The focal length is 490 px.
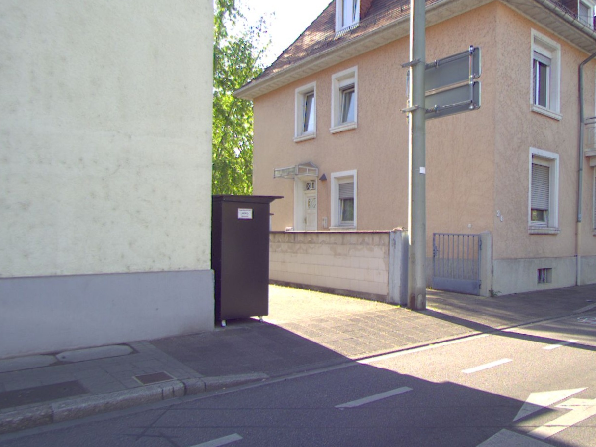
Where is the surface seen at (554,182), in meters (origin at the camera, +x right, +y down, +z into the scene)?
(7.53, -1.16, 13.82)

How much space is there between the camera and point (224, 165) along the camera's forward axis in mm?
28080

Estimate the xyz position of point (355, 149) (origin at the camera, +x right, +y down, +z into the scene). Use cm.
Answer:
(190, -232, 1598)

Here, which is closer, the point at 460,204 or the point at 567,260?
the point at 460,204

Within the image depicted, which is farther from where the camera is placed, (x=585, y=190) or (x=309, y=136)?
(x=309, y=136)

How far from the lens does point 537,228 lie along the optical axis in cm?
1286

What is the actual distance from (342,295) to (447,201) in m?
4.37

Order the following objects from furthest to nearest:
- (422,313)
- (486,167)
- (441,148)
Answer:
(441,148)
(486,167)
(422,313)

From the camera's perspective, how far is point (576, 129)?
14.4m

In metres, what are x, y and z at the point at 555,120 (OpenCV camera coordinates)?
(7.36, -2.83, 13.53)

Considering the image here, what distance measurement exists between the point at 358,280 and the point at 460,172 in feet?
14.1

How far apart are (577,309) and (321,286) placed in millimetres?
5786

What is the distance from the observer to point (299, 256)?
12602 mm

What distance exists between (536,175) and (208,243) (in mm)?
10170

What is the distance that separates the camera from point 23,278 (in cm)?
590

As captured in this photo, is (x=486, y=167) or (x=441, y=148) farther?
(x=441, y=148)

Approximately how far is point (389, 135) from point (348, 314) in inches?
305

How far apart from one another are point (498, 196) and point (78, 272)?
9604mm

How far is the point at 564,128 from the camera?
45.5 ft

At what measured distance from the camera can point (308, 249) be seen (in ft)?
40.3

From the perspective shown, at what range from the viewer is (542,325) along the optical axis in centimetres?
837

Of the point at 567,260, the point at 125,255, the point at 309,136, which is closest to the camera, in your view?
the point at 125,255

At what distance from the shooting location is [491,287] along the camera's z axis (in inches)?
459
